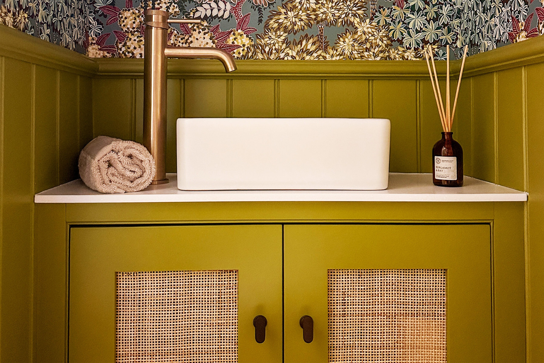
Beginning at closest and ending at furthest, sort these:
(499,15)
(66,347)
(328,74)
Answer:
(66,347) < (499,15) < (328,74)

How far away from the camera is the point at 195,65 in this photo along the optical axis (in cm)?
122

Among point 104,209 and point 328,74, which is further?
point 328,74

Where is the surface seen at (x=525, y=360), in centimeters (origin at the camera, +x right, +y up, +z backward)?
(54, -38, -93)

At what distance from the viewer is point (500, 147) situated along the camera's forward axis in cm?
104

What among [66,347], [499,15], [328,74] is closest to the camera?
[66,347]

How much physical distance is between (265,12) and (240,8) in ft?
0.23

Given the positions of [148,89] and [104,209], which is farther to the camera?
[148,89]

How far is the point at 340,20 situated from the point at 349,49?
9 cm

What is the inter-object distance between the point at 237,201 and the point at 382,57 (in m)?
0.68

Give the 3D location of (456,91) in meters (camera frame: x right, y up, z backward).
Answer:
(0.46, 0.22, -1.07)

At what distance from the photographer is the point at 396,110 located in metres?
1.28

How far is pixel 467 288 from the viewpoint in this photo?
92cm

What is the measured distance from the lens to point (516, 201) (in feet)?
3.02

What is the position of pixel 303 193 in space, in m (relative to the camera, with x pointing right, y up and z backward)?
(0.06, -0.03, -0.90)

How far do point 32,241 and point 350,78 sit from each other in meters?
0.92

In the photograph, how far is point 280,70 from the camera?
1237mm

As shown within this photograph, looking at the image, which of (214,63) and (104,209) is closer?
(104,209)

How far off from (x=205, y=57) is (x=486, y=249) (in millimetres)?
764

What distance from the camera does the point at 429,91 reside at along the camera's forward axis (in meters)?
1.28

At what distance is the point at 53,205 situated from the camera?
896 millimetres

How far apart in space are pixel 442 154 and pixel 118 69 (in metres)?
0.89

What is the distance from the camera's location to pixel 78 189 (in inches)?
38.9
